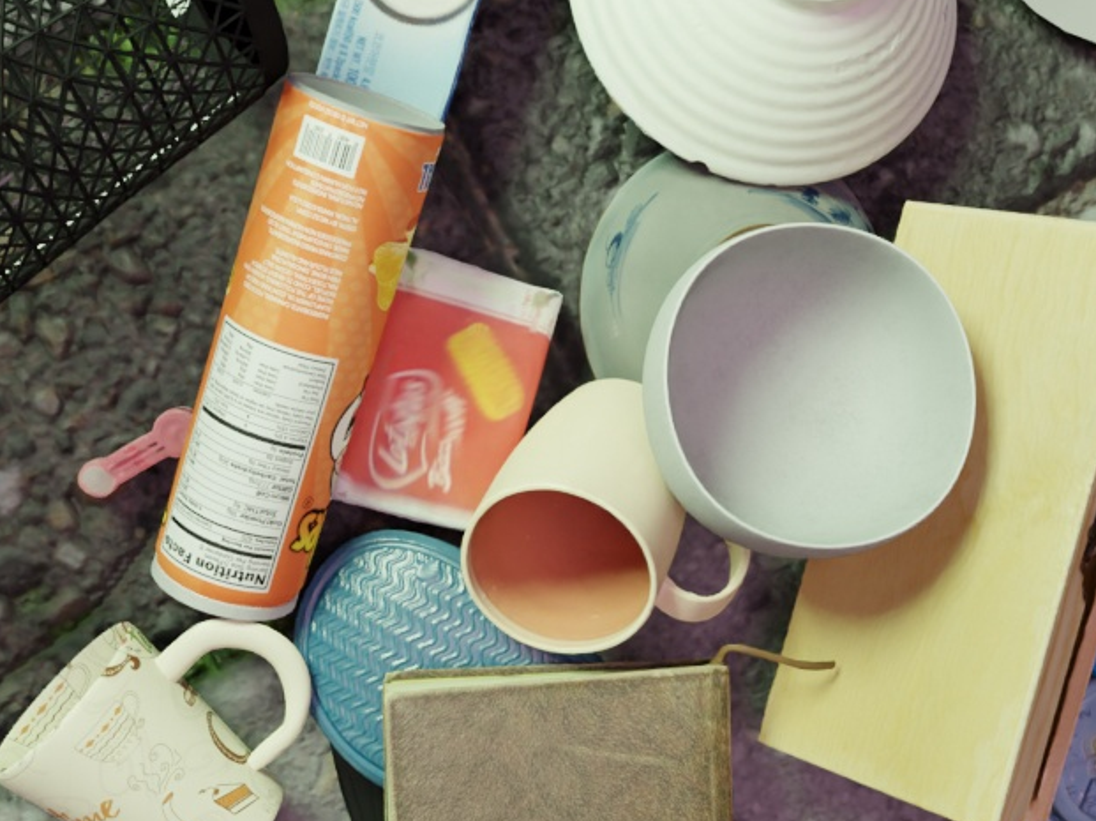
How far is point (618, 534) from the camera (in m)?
0.64
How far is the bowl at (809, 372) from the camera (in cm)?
65.4
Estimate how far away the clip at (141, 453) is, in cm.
69.0
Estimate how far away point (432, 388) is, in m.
0.68
